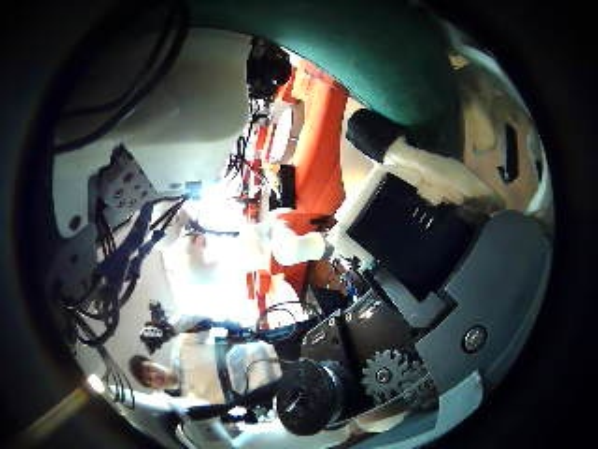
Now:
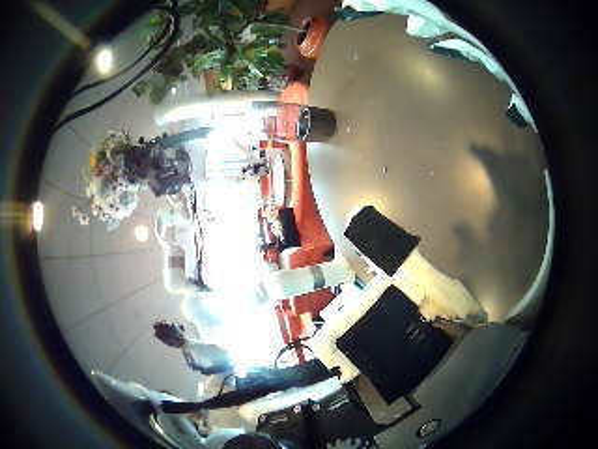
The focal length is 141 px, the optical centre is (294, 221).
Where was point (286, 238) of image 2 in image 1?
[284, 197]
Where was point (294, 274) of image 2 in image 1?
[308, 239]
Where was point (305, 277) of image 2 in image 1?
[318, 245]
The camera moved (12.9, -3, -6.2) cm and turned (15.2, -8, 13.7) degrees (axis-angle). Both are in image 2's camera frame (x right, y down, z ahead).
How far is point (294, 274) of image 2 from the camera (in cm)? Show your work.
Match in image 1: (308, 239)
Lens distortion: small
Without the rotation = (308, 239) rotated by (-15.2, 8, -13.7) degrees = (339, 273)
Shift in x = 339 - 294 = 45 px
Pixels from centre = 339 - 294 = 45 px
Depth = (focal length * move right - pixels from centre * move ahead) / shift = (141 * 12.9 - 45 * (-6.2)) / 45 = (1818.9 - (-279)) / 45 = 2097.9 / 45 = 46.6 cm
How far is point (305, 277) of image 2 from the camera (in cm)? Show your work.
Match in image 1: (318, 245)
Lens distortion: small
Without the rotation = (318, 245) rotated by (-15.2, 8, -13.7) degrees = (352, 278)
Shift in x = 352 - 305 = 47 px
Pixels from centre = 352 - 294 = 58 px
Depth = (focal length * move right - pixels from centre * move ahead) / shift = (141 * 12.9 - 58 * (-6.2)) / 47 = (1818.9 - (-359.6)) / 47 = 2178.5 / 47 = 46.4 cm
